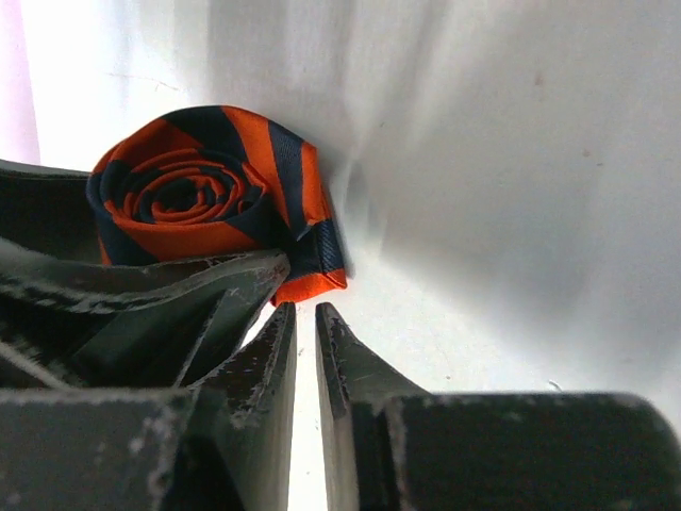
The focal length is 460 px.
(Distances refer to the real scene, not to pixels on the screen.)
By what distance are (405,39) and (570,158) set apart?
0.058 m

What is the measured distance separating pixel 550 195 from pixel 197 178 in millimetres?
119

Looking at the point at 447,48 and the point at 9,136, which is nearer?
the point at 447,48

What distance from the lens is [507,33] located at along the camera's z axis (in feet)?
0.369

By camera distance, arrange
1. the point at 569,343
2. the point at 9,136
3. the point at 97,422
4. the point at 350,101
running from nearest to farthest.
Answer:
the point at 97,422 < the point at 569,343 < the point at 350,101 < the point at 9,136

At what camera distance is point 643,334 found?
0.104m

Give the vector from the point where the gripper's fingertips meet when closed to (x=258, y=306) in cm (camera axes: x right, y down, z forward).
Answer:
(-1.7, 0.0, 1.2)

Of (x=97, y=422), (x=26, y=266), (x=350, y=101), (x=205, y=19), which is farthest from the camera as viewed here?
(x=205, y=19)

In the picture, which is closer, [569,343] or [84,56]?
[569,343]

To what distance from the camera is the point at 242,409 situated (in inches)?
2.59

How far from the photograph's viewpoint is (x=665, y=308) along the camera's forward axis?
0.100 metres

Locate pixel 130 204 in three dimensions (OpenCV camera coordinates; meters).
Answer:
(-0.072, -0.017, 0.152)

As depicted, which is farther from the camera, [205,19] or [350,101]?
[205,19]

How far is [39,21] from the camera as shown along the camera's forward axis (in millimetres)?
430

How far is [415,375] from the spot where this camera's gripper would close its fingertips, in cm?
4.4

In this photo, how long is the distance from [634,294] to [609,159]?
3.0 centimetres

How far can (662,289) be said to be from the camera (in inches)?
3.94

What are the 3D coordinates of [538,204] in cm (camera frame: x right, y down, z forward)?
(4.8, -1.2, 11.5)

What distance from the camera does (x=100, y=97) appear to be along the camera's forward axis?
13.31 inches

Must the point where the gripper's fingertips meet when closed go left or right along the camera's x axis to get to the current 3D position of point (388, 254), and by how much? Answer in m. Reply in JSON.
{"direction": "right", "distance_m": 0.028}

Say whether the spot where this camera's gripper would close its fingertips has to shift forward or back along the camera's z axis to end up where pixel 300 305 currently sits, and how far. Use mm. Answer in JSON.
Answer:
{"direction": "forward", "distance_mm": 46}

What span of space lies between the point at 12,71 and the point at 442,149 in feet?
1.976

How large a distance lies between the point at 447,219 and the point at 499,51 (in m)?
0.045

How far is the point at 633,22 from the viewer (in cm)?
9.5

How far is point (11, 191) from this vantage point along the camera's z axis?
0.502 feet

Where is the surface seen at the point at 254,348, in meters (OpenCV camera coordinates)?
(-0.019, 0.021, 0.101)

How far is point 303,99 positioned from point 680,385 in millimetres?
139
